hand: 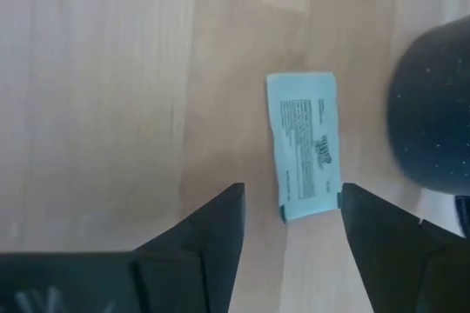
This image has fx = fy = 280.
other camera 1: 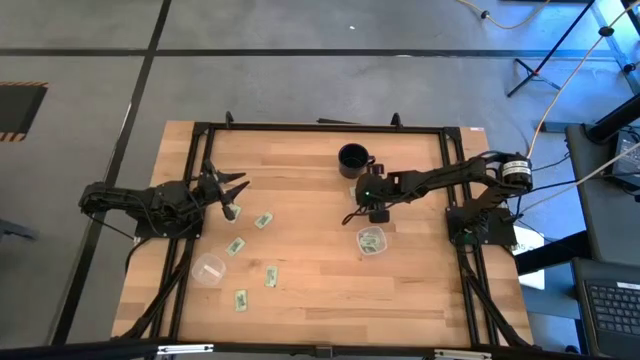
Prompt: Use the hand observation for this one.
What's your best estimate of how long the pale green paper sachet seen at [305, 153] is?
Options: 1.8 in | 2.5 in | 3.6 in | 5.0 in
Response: 2.5 in

